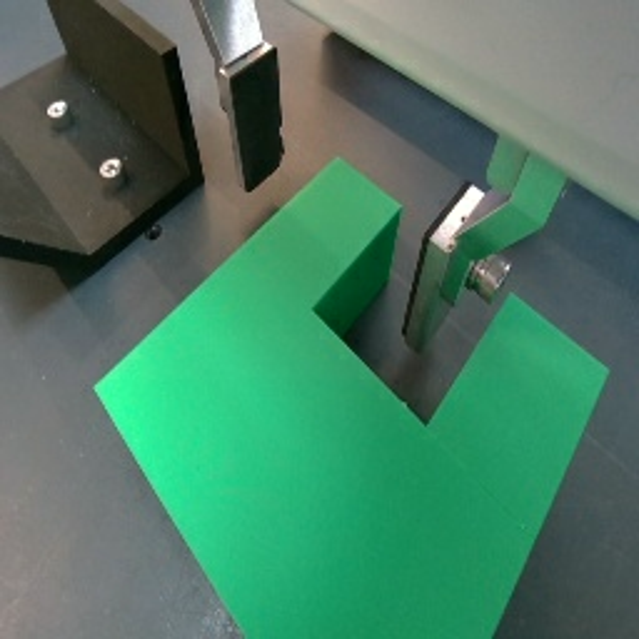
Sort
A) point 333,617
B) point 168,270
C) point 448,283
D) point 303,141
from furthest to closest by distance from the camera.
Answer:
point 303,141 > point 168,270 > point 448,283 > point 333,617

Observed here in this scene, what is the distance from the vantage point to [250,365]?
107 mm

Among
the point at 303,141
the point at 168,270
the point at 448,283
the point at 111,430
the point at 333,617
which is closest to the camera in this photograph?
the point at 333,617

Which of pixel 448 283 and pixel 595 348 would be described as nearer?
pixel 448 283

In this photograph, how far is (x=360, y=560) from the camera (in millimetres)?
85

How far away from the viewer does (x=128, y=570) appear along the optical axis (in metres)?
0.111

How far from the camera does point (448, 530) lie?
0.288 ft

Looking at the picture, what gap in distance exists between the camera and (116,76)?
18.1 cm

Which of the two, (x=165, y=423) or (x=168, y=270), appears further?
(x=168, y=270)

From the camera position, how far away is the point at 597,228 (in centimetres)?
16.9

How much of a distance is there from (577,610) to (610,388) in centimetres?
6.0

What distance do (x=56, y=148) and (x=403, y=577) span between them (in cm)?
20.4

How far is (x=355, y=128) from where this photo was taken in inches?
7.90

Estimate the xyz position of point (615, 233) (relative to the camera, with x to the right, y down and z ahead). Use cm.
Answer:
(13.2, -2.8, 16.8)

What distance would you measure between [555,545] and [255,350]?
0.098 metres

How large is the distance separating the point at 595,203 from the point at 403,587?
166 millimetres

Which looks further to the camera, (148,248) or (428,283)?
(148,248)

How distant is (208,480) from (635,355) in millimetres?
152

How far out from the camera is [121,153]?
0.183 metres

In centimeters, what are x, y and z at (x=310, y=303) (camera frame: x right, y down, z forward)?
(-0.1, -0.4, 11.5)

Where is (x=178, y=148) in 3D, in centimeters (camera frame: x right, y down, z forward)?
(-5.9, -5.6, 17.0)

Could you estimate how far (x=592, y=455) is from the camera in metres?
0.125

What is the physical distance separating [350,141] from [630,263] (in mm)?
129
